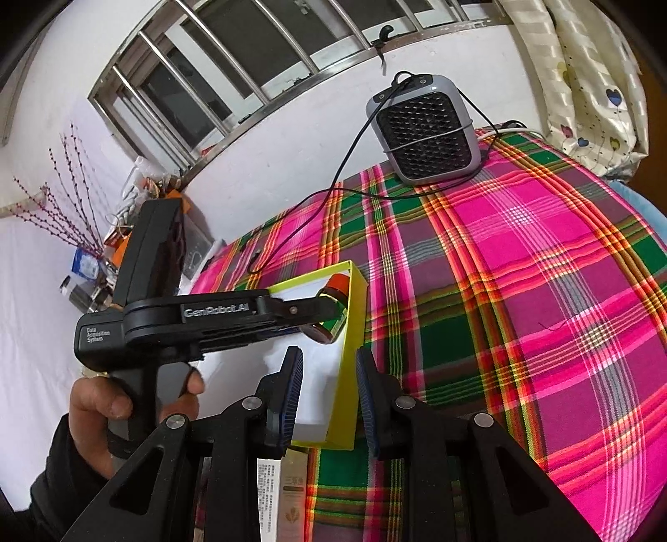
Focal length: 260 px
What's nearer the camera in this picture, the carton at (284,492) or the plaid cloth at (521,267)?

carton

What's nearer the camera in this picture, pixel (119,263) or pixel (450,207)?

pixel (450,207)

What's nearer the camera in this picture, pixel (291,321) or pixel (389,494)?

pixel (389,494)

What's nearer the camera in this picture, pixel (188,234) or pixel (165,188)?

pixel (165,188)

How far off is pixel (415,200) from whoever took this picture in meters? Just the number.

0.295

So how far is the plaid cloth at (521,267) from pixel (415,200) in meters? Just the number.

0.170

